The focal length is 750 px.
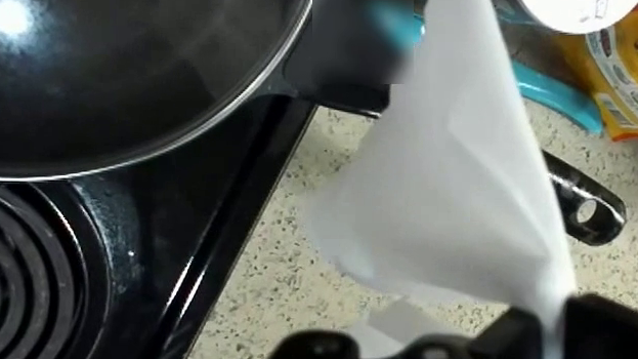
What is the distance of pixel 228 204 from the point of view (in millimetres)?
450

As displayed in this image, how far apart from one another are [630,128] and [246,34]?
0.966 feet

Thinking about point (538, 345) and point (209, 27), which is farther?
point (209, 27)

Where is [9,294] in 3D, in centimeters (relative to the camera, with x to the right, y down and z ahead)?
(-16.7, 6.4, 43.4)

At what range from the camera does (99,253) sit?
0.445 m

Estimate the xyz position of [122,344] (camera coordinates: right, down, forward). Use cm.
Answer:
(-11.5, 9.8, 46.0)

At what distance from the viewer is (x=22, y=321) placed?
44.3 cm

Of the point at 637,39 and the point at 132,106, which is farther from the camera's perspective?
the point at 637,39

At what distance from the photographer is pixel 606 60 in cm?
45.8

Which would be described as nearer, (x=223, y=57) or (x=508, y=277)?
(x=508, y=277)

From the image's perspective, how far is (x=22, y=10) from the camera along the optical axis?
0.343 meters

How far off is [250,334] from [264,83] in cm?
22.5

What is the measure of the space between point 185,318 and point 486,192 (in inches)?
13.06

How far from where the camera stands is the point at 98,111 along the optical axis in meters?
0.364

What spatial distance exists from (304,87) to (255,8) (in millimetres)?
43

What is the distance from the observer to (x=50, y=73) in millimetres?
354

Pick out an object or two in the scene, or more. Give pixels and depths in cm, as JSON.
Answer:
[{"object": "counter", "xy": [257, 329], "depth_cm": 53.2}]

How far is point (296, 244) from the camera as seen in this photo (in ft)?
1.712
